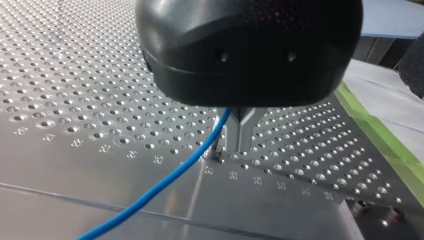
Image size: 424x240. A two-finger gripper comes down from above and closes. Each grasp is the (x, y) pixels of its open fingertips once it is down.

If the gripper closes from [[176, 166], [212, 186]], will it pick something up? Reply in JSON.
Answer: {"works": true}

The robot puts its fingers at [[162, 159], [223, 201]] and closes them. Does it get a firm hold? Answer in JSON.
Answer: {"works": true}

